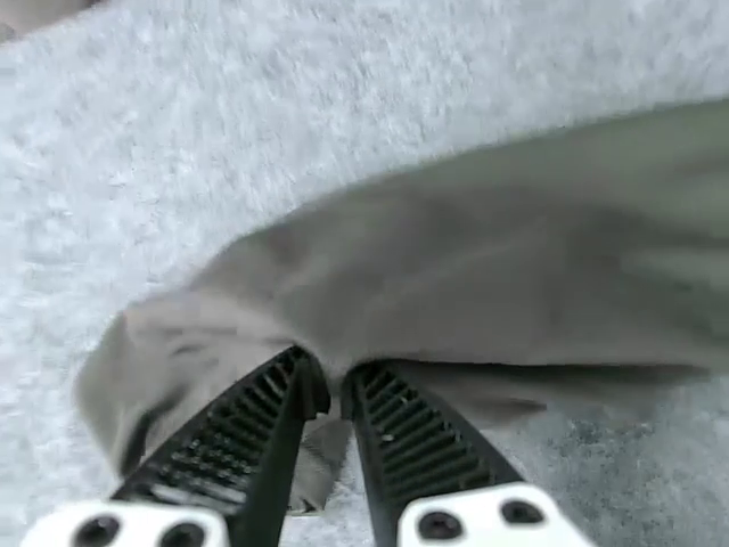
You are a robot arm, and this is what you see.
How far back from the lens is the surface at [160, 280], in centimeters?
Around 27.0 cm.
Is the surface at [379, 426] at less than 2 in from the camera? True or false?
False
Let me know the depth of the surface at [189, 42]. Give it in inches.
Maybe 10.9 in.
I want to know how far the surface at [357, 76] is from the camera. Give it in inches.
10.3 in, roughly.
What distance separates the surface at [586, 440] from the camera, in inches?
Close to 8.8 in.
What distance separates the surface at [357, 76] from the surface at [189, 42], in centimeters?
Estimated: 9.3 cm.
